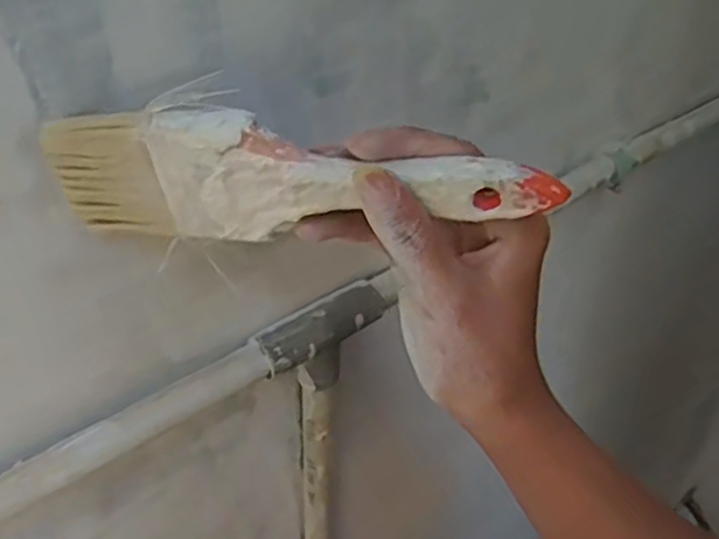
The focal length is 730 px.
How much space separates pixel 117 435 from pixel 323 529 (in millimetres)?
262

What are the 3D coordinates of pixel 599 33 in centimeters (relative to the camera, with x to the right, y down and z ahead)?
(17.3, -17.1, 52.4)

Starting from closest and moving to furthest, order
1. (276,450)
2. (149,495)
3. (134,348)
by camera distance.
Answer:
(134,348) → (149,495) → (276,450)

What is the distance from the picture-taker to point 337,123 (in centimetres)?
39.8

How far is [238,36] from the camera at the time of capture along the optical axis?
13.31 inches

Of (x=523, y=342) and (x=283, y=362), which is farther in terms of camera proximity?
(x=283, y=362)

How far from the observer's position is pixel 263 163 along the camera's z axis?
0.952 feet

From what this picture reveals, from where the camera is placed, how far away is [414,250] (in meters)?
0.286

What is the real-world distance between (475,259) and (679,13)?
37.0cm

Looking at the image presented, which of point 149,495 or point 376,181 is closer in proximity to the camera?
point 376,181

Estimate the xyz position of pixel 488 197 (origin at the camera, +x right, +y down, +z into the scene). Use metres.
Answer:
(0.051, -0.029, 0.289)

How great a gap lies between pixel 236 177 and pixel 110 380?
0.167 meters

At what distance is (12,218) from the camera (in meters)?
0.312

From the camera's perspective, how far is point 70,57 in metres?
0.295

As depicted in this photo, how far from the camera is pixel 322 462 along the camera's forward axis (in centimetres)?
53.1

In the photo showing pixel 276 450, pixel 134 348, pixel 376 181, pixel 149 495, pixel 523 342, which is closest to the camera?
pixel 376 181

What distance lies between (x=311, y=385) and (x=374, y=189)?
229mm

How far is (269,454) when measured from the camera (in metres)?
0.529

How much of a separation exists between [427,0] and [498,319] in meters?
0.202

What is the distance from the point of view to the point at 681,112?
0.614 metres

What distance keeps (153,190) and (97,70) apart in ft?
0.179

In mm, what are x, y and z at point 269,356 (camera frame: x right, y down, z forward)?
(-53, 51, 427)
